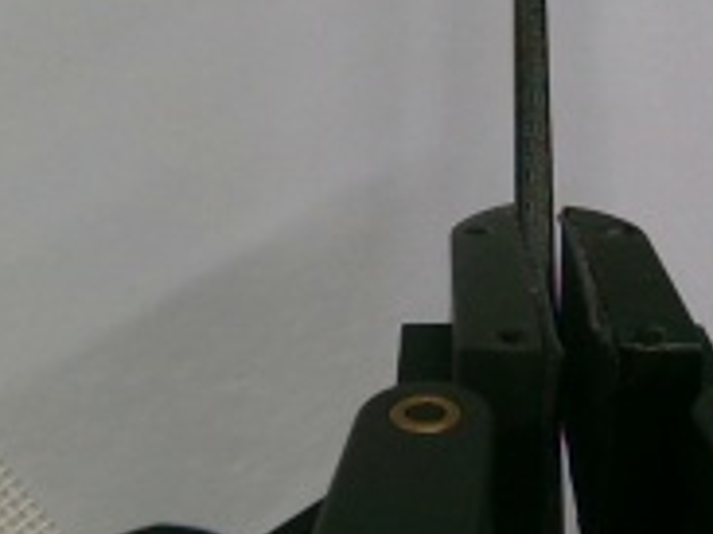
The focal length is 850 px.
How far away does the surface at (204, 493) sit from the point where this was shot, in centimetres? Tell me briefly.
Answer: Depth: 12.2 centimetres.
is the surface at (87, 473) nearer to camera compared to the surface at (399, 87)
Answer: yes
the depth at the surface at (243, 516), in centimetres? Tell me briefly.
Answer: About 12.2 centimetres.
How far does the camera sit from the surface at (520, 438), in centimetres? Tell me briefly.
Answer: The depth is 7.7 centimetres.
